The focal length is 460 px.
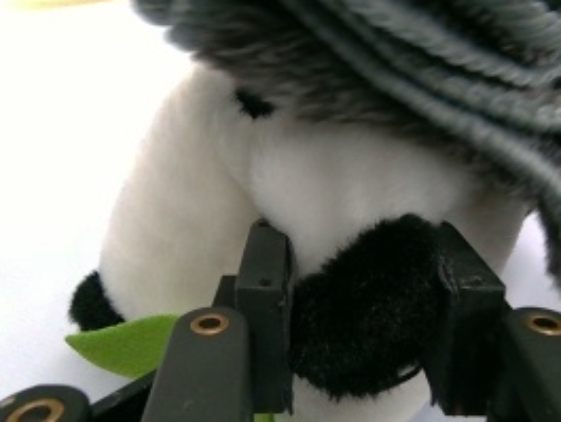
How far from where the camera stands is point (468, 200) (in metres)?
0.100

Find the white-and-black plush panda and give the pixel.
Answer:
[284,215]

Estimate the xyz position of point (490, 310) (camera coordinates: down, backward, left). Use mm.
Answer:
(17, -74, -35)

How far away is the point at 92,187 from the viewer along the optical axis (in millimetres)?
224

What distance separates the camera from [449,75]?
0.318 ft

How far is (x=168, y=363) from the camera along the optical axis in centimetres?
6.4

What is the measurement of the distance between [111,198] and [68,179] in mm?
22

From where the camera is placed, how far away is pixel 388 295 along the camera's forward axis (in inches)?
3.46

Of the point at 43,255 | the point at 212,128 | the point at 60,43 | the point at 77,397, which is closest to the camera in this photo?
the point at 77,397

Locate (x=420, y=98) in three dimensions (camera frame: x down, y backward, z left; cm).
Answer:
(-2.5, -10.0, -3.1)

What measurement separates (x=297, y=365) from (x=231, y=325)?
0.024 meters

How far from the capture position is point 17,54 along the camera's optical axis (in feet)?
0.896

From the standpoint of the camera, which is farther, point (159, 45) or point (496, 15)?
point (159, 45)

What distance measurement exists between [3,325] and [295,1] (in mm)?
157

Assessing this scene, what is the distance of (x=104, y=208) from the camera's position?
218mm

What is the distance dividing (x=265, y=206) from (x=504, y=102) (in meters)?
0.056

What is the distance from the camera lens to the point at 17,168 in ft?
0.728

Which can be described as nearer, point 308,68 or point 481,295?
point 481,295
